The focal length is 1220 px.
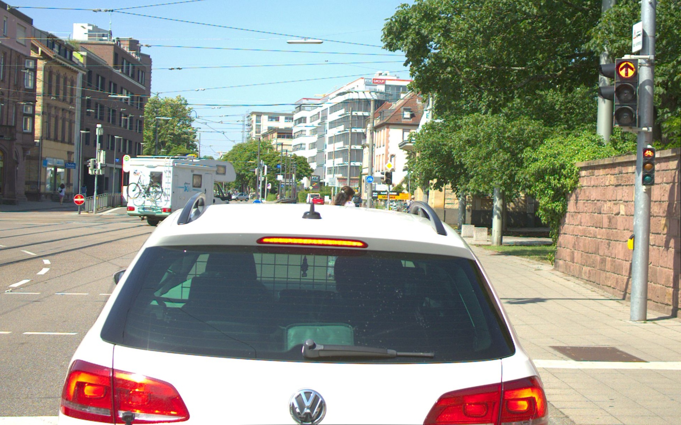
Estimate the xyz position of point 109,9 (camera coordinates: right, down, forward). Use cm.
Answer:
(-515, -444, 2729)

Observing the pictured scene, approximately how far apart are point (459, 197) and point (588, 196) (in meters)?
37.7

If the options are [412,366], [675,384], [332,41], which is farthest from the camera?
[332,41]

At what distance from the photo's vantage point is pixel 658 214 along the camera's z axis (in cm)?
1662

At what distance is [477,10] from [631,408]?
1900cm

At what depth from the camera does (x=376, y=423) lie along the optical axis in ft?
11.8

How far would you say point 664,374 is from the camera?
10.2m

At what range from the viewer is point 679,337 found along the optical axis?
1314 centimetres

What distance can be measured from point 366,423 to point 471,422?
0.32 meters

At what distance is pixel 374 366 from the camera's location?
3.67m

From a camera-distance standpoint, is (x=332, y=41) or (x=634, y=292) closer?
(x=634, y=292)

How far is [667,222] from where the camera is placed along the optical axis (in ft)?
53.4

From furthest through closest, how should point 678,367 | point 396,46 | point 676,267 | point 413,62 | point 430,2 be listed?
point 413,62, point 396,46, point 430,2, point 676,267, point 678,367

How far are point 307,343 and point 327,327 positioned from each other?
0.27 feet

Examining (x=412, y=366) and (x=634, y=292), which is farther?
(x=634, y=292)

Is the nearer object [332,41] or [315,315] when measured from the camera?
[315,315]

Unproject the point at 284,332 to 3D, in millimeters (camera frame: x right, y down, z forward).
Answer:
(-171, 391, 3857)

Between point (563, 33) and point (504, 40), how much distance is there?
2.36 meters

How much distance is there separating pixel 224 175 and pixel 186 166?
106 inches

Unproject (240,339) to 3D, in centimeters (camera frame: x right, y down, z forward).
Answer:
(-30, 39, 369)

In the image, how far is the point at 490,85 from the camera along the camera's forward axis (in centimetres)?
2951

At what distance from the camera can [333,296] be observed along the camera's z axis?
3845 mm

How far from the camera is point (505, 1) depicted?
82.1 feet
